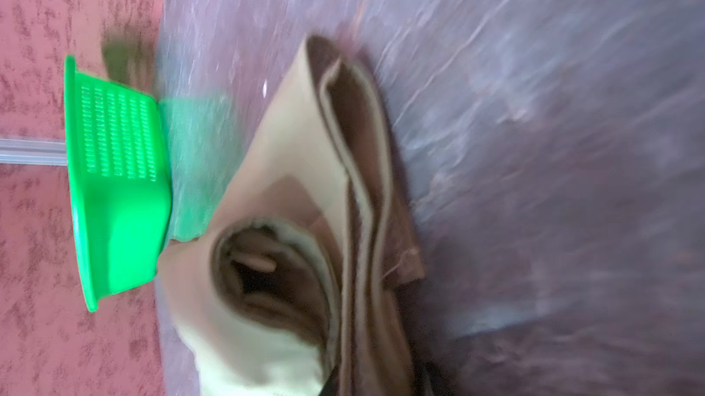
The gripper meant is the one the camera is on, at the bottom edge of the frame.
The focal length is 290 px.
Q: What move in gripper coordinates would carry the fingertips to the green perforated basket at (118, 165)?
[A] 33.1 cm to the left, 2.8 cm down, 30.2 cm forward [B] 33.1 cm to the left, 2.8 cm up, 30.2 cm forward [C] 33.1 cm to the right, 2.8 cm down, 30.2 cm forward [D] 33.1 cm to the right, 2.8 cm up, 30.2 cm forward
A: A
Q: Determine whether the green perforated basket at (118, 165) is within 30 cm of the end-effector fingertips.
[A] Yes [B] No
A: B
